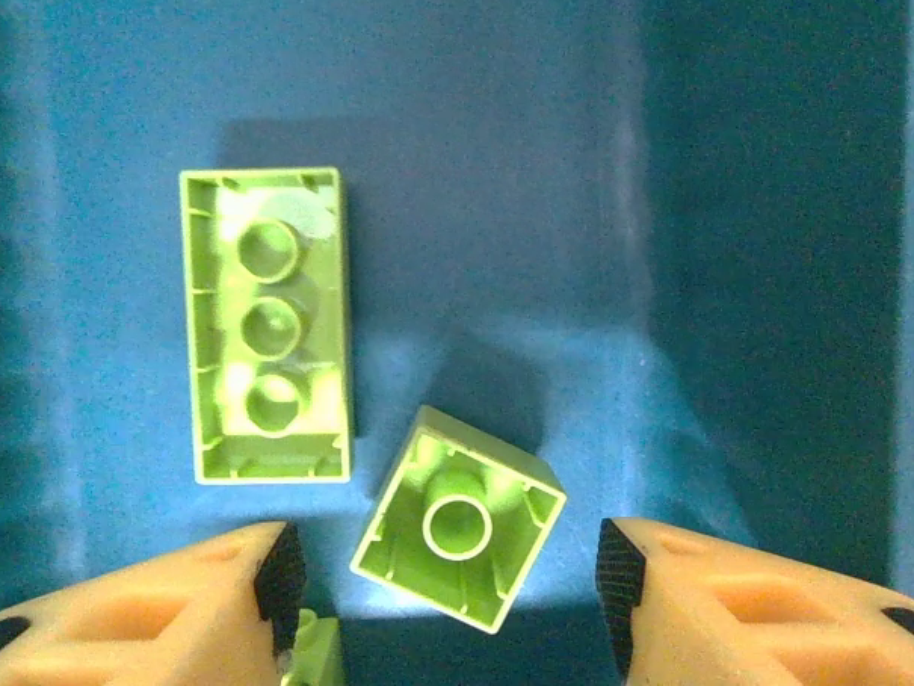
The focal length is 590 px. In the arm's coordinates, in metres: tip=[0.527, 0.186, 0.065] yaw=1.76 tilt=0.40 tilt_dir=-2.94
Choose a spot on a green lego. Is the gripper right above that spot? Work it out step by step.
Green lego: at (266, 278)
Spot straight below the gripper: (450, 499)
Offset right in the image ≈ -0.034 m
Offset up in the image ≈ 0.044 m
Image right, in the arm's axes = (cos(yaw), sin(yaw)) = (cos(1.76), sin(1.76)) = (-0.188, 0.982)
Image up, in the arm's axes = (-sin(yaw), cos(yaw)) = (-0.982, -0.188)
Move = offset right · image right + offset up · image up = -0.034 · (-0.188, 0.982) + 0.044 · (-0.982, -0.188) = (-0.037, -0.042) m
New position = tip + move = (0.527, 0.186) + (-0.037, -0.042) = (0.490, 0.144) m
Length of the move = √((-0.037)² + (-0.042)²) = 0.056 m
Lined up (within 0.02 m)? 0.056 ≥ 0.02, so no
